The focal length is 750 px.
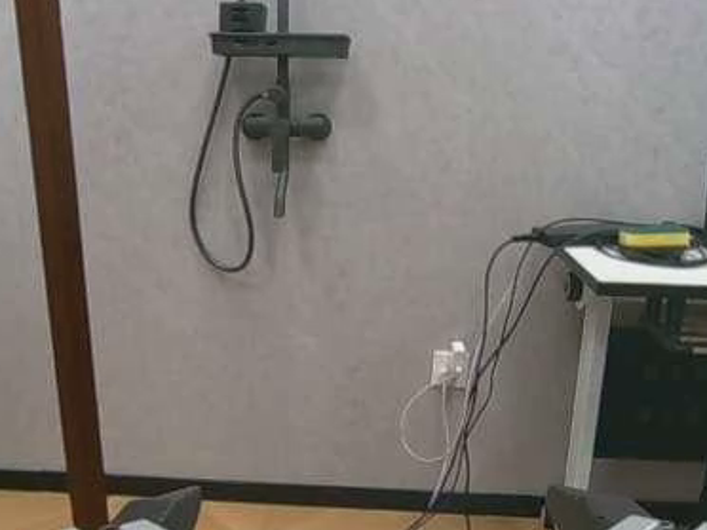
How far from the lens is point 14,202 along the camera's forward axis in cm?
173.4

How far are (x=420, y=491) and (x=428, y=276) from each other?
1.808ft

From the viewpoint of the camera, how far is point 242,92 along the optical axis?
5.413 ft

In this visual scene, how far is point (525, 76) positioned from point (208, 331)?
0.911 metres

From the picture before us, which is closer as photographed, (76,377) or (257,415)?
(76,377)

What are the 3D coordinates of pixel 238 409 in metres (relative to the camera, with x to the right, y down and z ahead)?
(-0.282, 0.356, 1.817)

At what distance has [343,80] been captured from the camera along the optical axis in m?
1.645

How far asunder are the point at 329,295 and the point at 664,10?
920 mm

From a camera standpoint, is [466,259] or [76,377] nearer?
[76,377]

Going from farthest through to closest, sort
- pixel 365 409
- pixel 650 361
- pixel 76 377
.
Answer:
pixel 365 409, pixel 650 361, pixel 76 377

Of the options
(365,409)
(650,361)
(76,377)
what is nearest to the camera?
(76,377)

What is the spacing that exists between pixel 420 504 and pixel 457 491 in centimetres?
9.7

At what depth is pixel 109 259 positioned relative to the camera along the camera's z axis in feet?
5.744

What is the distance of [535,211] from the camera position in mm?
1683

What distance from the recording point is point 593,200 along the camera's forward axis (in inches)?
65.77

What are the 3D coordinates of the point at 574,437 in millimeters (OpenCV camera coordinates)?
(478, 374, 1602)

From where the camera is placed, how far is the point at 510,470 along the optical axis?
5.948ft

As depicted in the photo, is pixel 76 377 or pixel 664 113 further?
pixel 664 113

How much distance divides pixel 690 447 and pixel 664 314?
0.463 m

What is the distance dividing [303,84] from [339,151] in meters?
0.160

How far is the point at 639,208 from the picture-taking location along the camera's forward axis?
167.0 centimetres

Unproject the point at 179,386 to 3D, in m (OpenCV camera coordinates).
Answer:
(-0.425, 0.299, 1.812)

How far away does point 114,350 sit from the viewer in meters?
1.800
